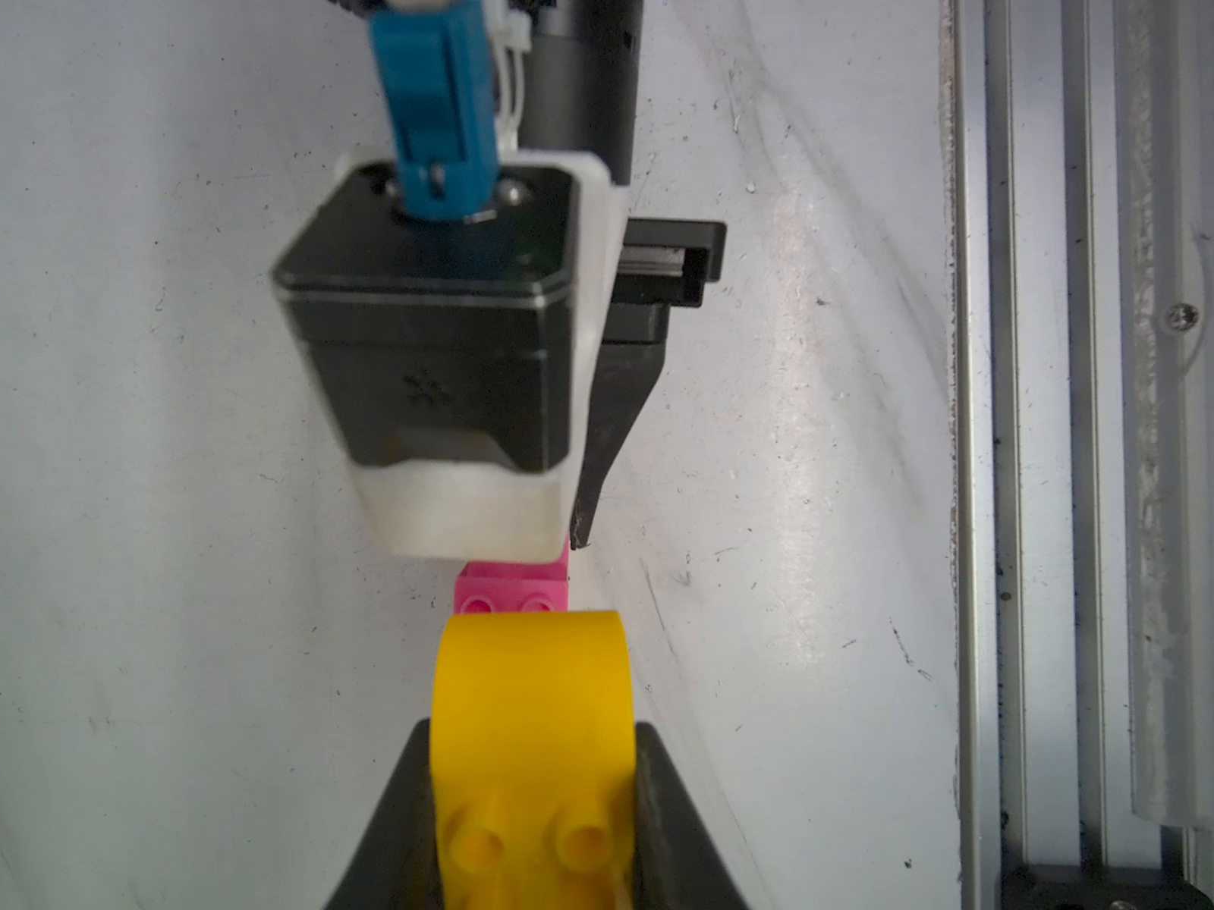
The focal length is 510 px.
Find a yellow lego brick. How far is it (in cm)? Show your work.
Pixel: (534, 696)
Endpoints: (431, 760), (634, 760)
Span in the image = 634 - 431 = 203 px
True span ≈ 3.2 cm
Depth = focal length * true span / span in the image = 510 * 3.2 / 203 = 8.0 cm
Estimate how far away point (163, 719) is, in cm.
22.4
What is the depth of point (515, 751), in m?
0.080
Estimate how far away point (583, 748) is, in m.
0.080
